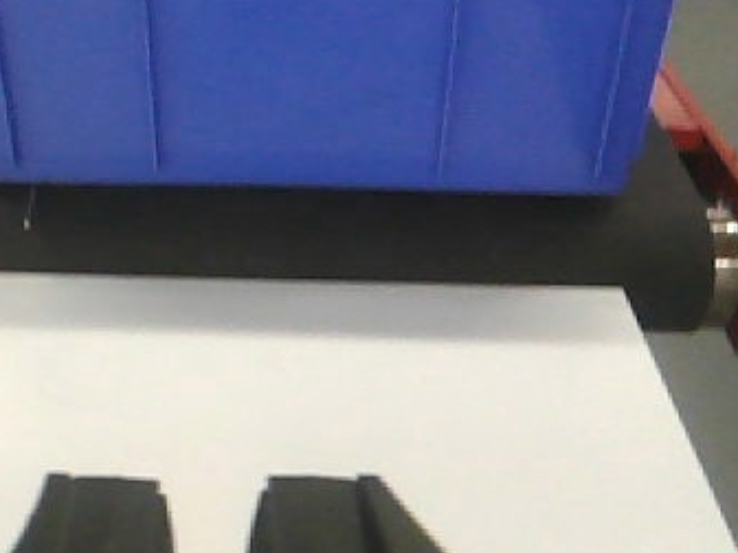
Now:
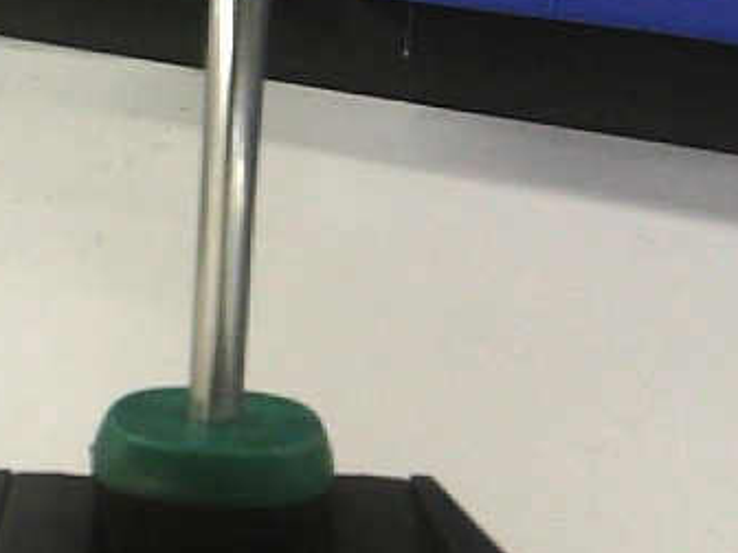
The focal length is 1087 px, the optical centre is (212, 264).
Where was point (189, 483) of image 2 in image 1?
moved
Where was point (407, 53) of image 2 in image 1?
[29, 227]
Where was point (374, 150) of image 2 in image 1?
[3, 321]
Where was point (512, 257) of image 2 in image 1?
[141, 396]
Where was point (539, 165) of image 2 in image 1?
[166, 315]
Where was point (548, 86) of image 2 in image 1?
[169, 246]
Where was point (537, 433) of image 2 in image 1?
out of view
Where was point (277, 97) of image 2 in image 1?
out of view
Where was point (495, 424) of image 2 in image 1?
hidden
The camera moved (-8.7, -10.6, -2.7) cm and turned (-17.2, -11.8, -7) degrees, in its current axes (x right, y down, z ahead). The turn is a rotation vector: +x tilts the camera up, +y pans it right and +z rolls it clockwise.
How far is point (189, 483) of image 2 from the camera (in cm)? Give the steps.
In image 1: it moved, so can't triangulate
Depth ~ 9.9 cm
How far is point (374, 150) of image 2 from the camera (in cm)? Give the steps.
In image 1: (3, 321)
Lens distortion: small
Corrected for the turn = (3, 321) rotated by (17.2, 11.8, 7) degrees = (242, -22)
Parallax in y = -22 - 150 = -172 px
Pixels from centre = -22 - 264 = -286 px
Depth = (focal length * move down - pixels from centre * move ahead) / parallax = (1087 * (-10.6) - (-286) * (-2.7)) / (-172) = (-11522.2 - 772.2) / (-172) = -12294.4 / (-172) = 71.5 cm
